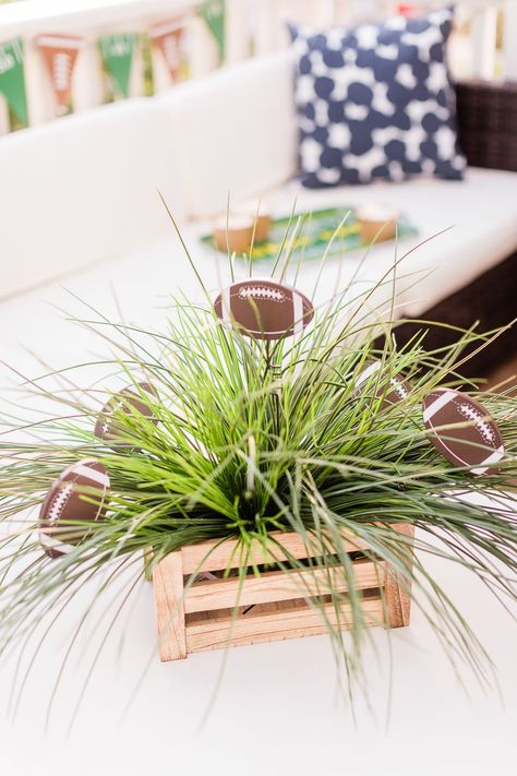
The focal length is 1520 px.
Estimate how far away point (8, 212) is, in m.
3.02
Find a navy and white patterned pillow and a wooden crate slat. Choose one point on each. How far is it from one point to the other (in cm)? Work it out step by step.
Navy and white patterned pillow: pixel (375, 103), depth: about 366.5 cm
Wooden crate slat: pixel (276, 587), depth: about 173.3 cm
Offset across the image: about 95.1 cm
Depth offset = 366.5 - 173.3 = 193.2 cm
Total distance = sqrt(offset across the image^2 + depth offset^2) = sqrt(95.1^2 + 193.2^2) = 215.3 cm
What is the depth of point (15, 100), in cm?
326.4
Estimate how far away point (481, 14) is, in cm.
435.4
